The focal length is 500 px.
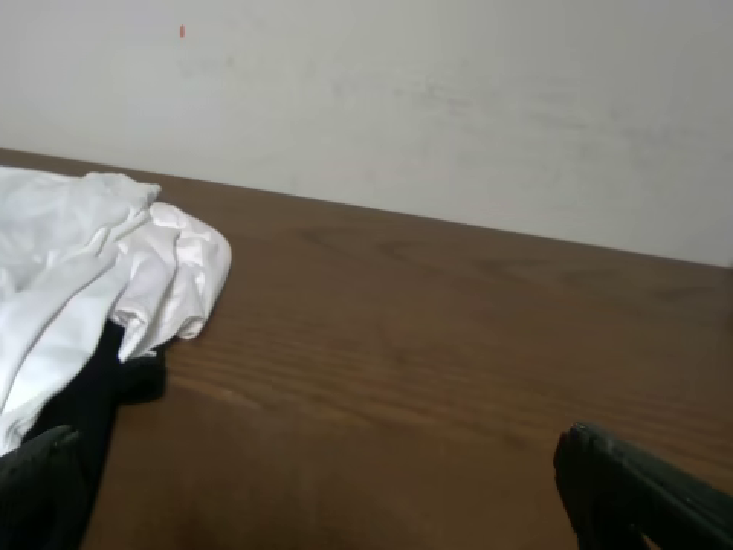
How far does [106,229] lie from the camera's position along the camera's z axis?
41.5cm

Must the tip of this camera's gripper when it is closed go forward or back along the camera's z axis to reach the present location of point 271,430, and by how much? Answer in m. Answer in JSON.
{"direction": "forward", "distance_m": 0.208}

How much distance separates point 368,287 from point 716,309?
0.390 metres

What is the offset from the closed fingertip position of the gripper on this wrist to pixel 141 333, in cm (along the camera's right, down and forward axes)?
(-13.9, 0.5, 21.8)

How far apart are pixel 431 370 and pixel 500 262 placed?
0.223m

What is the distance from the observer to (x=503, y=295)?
0.502 m

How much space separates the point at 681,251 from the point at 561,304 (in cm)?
26.6

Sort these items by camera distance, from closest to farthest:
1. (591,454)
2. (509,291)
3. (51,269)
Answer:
(591,454)
(51,269)
(509,291)

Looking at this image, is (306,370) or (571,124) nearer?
(306,370)

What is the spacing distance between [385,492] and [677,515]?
9.32 inches

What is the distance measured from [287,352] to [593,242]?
1.506 ft

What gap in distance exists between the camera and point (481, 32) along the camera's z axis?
528 millimetres

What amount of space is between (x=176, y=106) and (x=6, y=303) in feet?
1.114

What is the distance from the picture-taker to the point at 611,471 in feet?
0.269

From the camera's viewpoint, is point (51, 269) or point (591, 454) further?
point (51, 269)

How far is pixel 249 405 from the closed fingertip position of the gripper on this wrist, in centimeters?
23.7

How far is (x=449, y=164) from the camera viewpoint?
599 mm

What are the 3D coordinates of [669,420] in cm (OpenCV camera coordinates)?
(22.7, 11.0, 39.0)

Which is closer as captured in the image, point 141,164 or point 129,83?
point 129,83

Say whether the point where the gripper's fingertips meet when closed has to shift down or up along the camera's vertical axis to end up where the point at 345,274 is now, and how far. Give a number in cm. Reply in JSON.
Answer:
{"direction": "up", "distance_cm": 3.5}

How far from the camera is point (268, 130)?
57.6 cm

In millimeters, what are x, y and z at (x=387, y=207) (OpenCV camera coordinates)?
(25, -85, 627)

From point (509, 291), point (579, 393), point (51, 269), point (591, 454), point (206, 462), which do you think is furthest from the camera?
point (509, 291)

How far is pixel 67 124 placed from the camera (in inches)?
22.39

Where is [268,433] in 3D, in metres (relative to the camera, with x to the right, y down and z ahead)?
(-0.061, 0.098, 0.302)

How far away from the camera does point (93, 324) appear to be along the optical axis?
310 mm

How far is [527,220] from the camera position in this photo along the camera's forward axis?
0.638 meters
